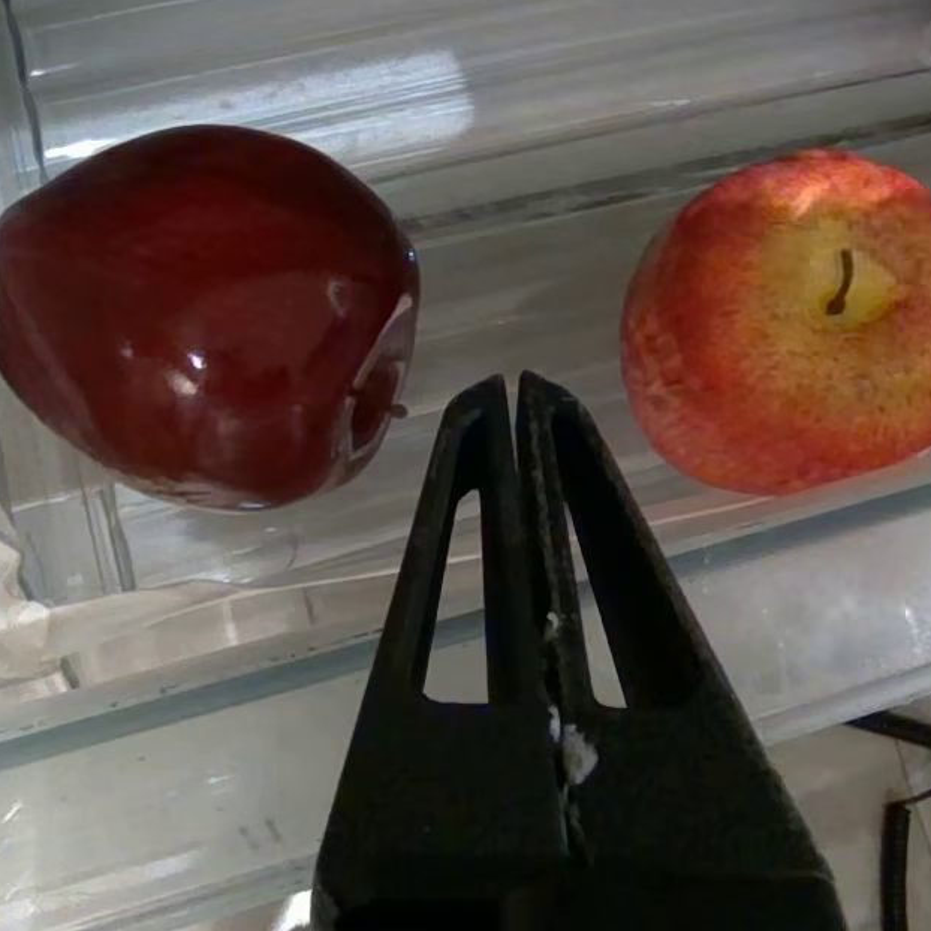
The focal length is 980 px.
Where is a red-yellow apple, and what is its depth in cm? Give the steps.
Position in the image: (801, 319)
Endpoints: (754, 166), (844, 479)
Apparent size = √((844 − 754)² + (479 − 166)²) = 326 px
True size ≈ 6.5 cm
Distance from the camera = focal length × true size / apparent size = 980 × 6.5 / 326 = 19.5 cm
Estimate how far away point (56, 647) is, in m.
0.211
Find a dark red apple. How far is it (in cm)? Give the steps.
Position in the image: (202, 313)
Endpoints: (204, 126), (204, 506)
Apparent size = 506 − 126 = 380 px
True size ≈ 7.5 cm
Distance from the camera = focal length × true size / apparent size = 980 × 7.5 / 380 = 19.3 cm
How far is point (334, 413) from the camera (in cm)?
19.1
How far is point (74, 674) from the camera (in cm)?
21.3
